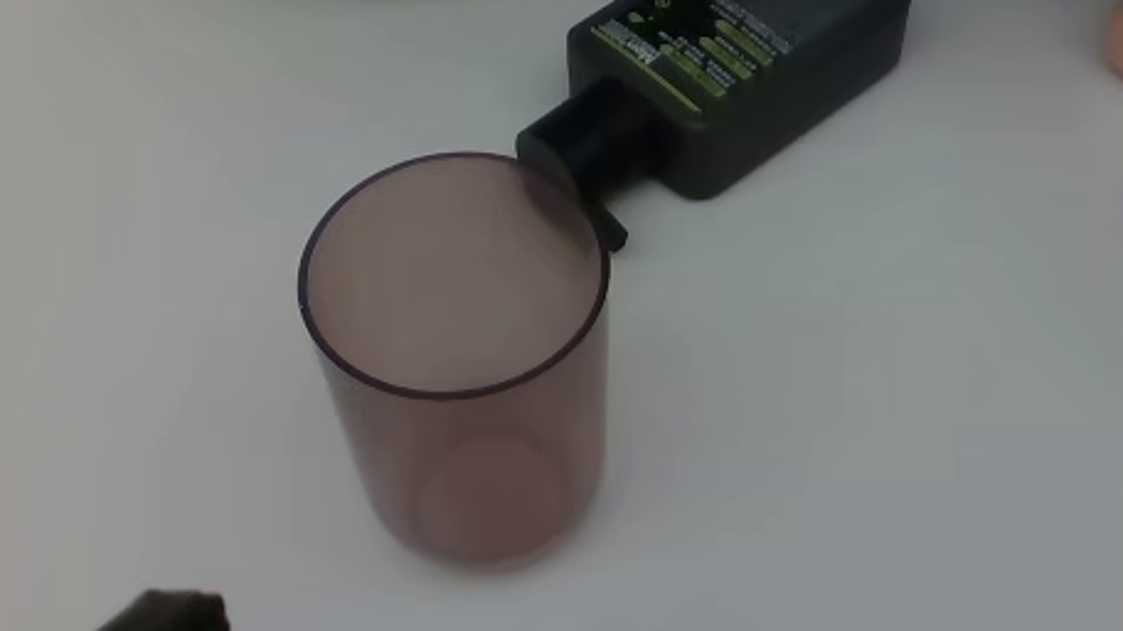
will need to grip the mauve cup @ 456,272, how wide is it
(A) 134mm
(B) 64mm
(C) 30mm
B
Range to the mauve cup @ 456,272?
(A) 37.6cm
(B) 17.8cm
A
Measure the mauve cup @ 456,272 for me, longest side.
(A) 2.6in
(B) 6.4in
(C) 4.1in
C
